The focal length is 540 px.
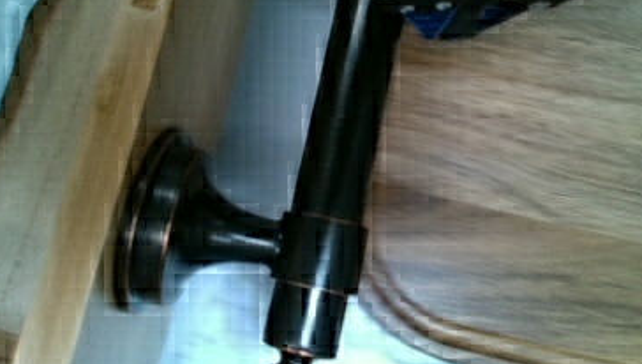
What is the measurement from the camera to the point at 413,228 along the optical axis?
0.23 metres

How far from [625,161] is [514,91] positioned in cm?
5.6

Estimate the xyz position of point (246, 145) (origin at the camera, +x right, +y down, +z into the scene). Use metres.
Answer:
(-0.034, -0.016, 0.246)

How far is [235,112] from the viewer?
0.25m

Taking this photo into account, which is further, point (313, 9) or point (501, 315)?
point (313, 9)

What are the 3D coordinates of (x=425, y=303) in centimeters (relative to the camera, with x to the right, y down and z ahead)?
(4.3, 5.0, 22.4)

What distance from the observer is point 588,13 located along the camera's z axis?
0.790 ft

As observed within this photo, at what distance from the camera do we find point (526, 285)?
0.22 metres

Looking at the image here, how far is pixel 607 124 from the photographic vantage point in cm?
23.4

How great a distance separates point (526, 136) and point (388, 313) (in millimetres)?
95

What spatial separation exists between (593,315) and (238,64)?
0.613ft

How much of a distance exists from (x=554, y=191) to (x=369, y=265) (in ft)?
0.28

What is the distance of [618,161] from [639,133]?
0.64 inches

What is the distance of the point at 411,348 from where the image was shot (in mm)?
232

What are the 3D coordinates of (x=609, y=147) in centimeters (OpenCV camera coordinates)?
(12.4, -1.5, 23.2)

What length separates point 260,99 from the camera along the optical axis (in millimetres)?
250

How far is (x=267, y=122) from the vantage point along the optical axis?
24.8 centimetres

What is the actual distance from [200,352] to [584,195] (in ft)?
0.57

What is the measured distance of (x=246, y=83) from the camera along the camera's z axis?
25.1 cm
